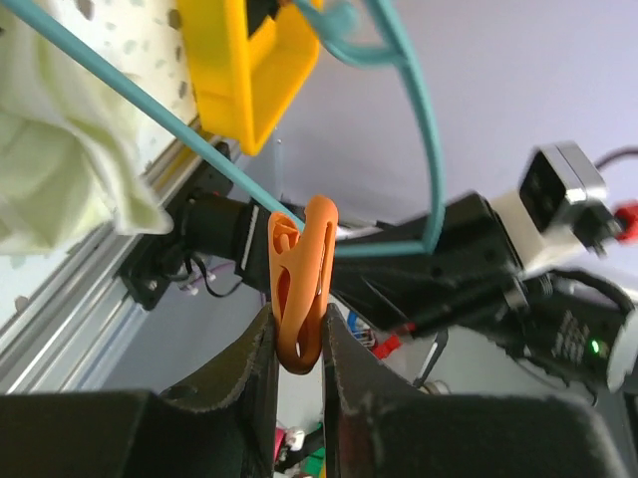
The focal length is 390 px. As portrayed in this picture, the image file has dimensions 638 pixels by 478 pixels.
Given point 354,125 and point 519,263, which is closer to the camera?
point 519,263

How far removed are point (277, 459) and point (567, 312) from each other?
2.925 feet

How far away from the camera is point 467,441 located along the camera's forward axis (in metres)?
0.03

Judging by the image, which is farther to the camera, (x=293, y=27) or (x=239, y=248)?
(x=293, y=27)

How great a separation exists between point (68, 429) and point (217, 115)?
1.271ft

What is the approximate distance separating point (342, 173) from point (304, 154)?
7.5 cm

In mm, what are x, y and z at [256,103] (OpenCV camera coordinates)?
(-80, -161, 449)

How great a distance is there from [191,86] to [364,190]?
1.293ft

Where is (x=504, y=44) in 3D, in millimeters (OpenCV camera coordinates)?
(226, -249, 484)

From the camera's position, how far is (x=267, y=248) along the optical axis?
1.177 ft

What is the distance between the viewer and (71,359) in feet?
0.97

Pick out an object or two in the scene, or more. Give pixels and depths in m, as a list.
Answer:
- orange clip [298,279]: 0.121 m

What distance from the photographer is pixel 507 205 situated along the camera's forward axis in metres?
0.26

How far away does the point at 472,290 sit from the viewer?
0.23 metres

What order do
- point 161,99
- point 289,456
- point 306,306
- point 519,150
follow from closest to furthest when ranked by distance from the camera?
1. point 306,306
2. point 161,99
3. point 519,150
4. point 289,456

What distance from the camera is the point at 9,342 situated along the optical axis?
241 mm

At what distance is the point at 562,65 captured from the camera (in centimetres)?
48.3

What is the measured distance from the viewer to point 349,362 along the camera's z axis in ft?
0.29
